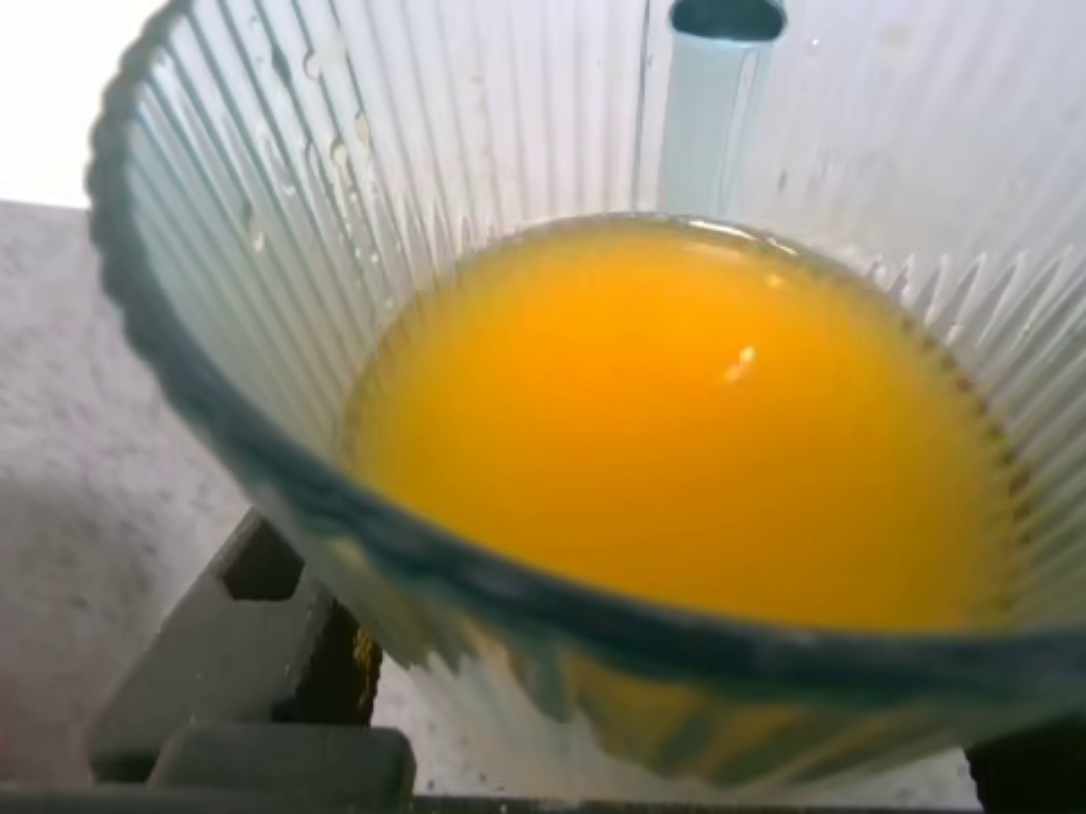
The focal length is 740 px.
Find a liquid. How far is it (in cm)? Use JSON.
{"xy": [657, 408], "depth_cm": 12.8}
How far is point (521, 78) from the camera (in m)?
0.136
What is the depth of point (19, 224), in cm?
31.2
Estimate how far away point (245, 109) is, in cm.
9.5
